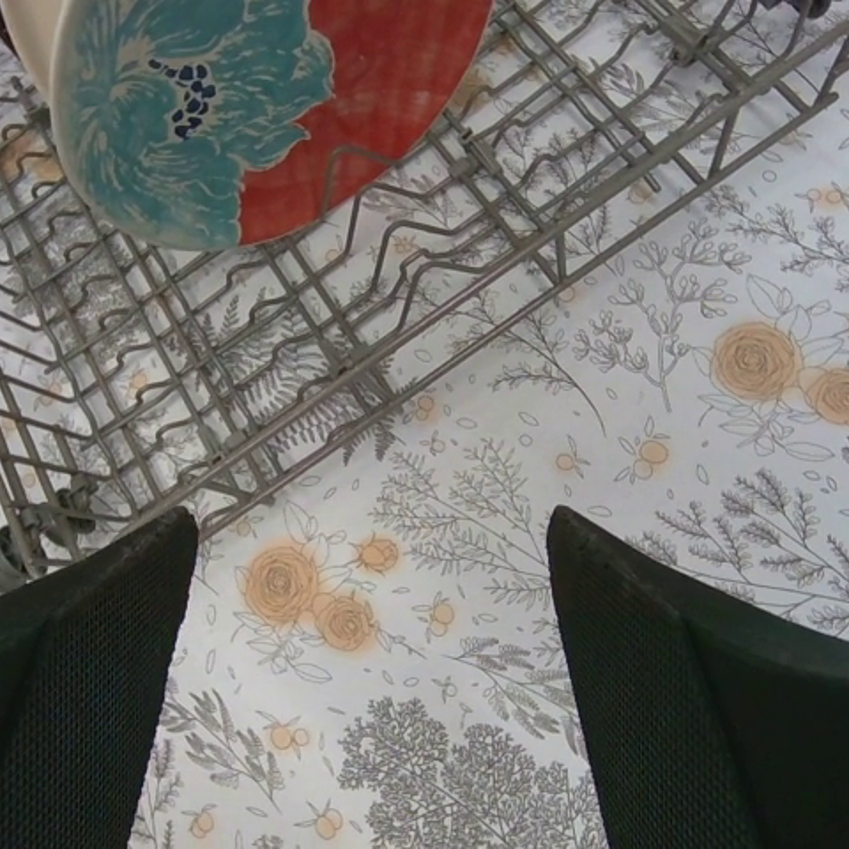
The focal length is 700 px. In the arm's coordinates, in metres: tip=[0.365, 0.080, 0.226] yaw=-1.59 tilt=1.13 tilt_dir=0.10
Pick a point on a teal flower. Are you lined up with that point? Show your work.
Teal flower: at (181, 96)
Going straight down, the gripper lands at: (477, 569)
Error right in the picture ≈ -0.106 m
Error up in the picture ≈ 0.195 m
Picture right, in the arm's axes = (cos(yaw), sin(yaw)) = (cos(-1.59), sin(-1.59)) = (-0.019, -1.000)
Picture up, in the arm's axes = (-sin(yaw), cos(yaw)) = (1.000, -0.019)
Move = error right × picture right + error up × picture up = -0.106 × (-0.019, -1.000) + 0.195 × (1.000, -0.019) = (0.197, 0.102) m
Target = tip + move = (0.365, 0.080) + (0.197, 0.102) = (0.562, 0.182) m
Distance to move = √(0.197² + 0.102²) = 0.222 m
Lined up (within 0.02 m)? 0.222 ≥ 0.02, so no
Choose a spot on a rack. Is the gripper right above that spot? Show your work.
Rack: at (130, 379)
Going straight down, the gripper lands at: (477, 569)
Error right in the picture ≈ -0.205 m
Error up in the picture ≈ 0.115 m
Picture right, in the arm's axes = (cos(yaw), sin(yaw)) = (cos(-1.59), sin(-1.59)) = (-0.019, -1.000)
Picture up, in the arm's axes = (-sin(yaw), cos(yaw)) = (1.000, -0.019)
Move = error right × picture right + error up × picture up = -0.205 × (-0.019, -1.000) + 0.115 × (1.000, -0.019) = (0.119, 0.203) m
Target = tip + move = (0.365, 0.080) + (0.119, 0.203) = (0.484, 0.283) m
Distance to move = √(0.119² + 0.203²) = 0.235 m
Lined up (within 0.02 m)? 0.235 ≥ 0.02, so no
